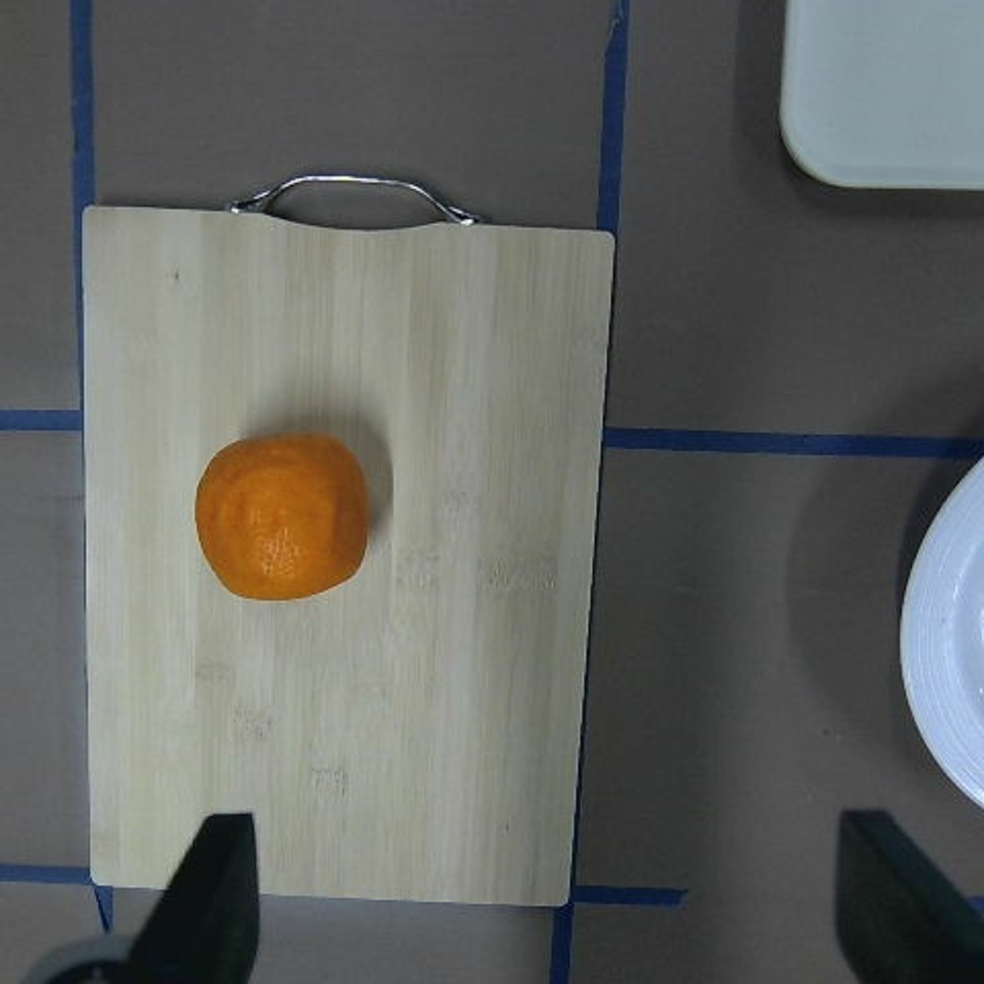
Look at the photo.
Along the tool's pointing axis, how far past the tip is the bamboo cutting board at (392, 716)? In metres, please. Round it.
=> 0.30m
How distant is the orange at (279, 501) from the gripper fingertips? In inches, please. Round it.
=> 10in
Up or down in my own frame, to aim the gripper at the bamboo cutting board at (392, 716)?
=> Down
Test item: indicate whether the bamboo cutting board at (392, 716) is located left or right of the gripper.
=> Left
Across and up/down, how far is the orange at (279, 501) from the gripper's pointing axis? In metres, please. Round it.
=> Left 0.09m; up 0.03m
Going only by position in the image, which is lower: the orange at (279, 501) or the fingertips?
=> The fingertips
